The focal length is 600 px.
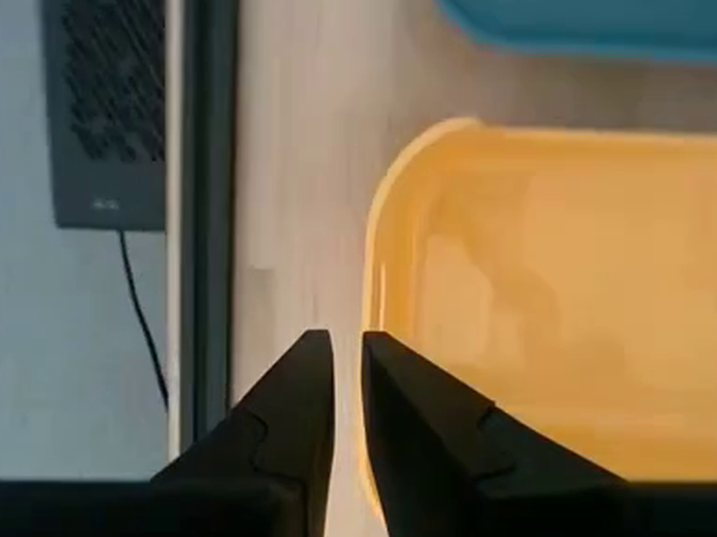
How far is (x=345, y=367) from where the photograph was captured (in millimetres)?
273

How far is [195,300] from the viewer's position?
0.25m

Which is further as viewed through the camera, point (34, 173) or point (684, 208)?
point (34, 173)

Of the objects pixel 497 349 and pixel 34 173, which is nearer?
pixel 497 349

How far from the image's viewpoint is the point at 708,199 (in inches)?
9.41

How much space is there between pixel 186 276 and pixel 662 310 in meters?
0.20

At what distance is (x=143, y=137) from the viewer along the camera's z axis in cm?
53.3

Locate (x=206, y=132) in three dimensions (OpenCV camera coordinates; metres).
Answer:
(-0.062, -0.056, 0.239)

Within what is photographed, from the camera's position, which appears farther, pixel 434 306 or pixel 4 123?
pixel 4 123

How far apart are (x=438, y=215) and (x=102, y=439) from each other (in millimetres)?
1229

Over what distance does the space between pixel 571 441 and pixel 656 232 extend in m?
0.09

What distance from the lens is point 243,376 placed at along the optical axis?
0.28m

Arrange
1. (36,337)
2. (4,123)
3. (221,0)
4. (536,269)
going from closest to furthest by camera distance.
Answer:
1. (221,0)
2. (536,269)
3. (4,123)
4. (36,337)

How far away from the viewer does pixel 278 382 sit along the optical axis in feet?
0.26

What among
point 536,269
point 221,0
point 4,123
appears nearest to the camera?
point 221,0

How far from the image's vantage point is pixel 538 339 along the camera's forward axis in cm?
25.7

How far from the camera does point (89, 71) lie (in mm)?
524

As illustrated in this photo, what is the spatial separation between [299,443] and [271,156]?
0.20 meters

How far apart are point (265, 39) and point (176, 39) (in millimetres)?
36

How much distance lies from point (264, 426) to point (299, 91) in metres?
0.20

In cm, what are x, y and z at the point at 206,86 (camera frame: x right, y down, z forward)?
(-6.2, -7.4, 23.5)

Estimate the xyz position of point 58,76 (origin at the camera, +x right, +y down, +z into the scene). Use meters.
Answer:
(-0.281, -0.179, 0.530)

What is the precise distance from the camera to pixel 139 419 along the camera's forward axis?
1233 millimetres
